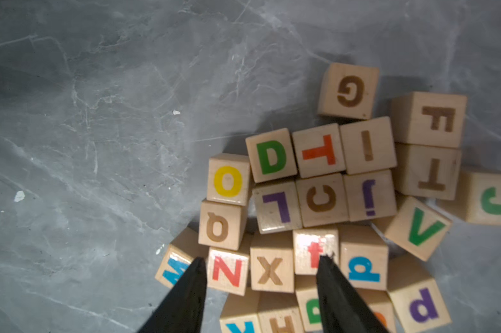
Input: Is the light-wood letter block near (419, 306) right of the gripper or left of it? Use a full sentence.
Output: The side of the gripper that the light-wood letter block near (419, 306) is on is the right.
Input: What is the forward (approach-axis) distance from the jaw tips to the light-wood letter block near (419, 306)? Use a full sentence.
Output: The remaining forward travel before the fingers are even with the light-wood letter block near (419, 306) is 0.7 in.
